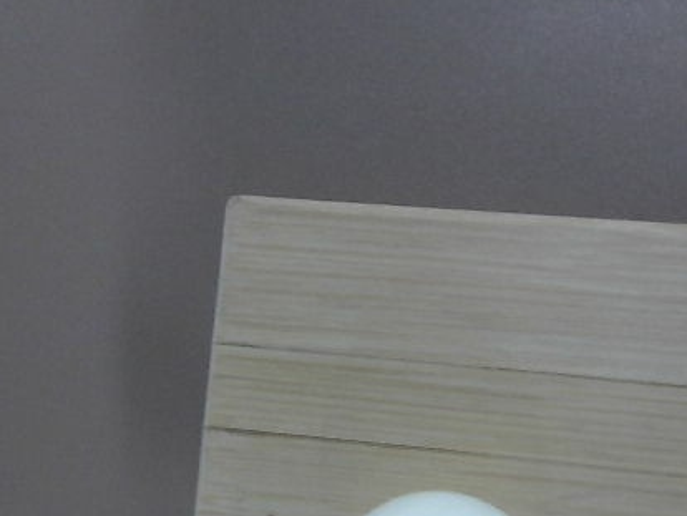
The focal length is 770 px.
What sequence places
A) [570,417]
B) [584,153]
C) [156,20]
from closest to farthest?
[570,417] < [584,153] < [156,20]

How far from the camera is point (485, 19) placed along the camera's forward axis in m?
0.226

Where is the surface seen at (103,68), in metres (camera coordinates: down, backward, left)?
(-0.058, -0.246, 0.073)

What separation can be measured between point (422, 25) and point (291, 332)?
99 millimetres

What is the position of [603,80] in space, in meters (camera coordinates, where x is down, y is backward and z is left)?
(-0.051, -0.218, -0.075)

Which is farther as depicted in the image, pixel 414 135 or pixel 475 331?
pixel 414 135

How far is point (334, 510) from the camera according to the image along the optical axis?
0.657 ft

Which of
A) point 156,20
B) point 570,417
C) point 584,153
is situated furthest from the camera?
point 156,20

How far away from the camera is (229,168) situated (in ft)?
0.772

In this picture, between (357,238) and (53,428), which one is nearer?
(357,238)

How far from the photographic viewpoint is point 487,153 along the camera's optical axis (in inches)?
8.73

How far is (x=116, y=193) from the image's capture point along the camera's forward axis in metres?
0.241

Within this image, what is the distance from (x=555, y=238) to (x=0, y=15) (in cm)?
18.5

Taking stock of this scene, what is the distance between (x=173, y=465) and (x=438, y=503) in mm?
87

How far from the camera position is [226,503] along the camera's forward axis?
0.206 meters

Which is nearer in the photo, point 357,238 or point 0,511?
point 357,238

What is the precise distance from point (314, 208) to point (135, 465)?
94 mm

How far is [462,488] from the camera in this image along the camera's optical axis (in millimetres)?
195

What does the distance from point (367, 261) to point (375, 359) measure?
0.026 meters

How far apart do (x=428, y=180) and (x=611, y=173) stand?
52mm

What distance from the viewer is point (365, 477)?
0.655 ft

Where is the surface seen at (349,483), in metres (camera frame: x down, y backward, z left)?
(0.060, -0.200, -0.001)

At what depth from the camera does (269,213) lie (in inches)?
8.43
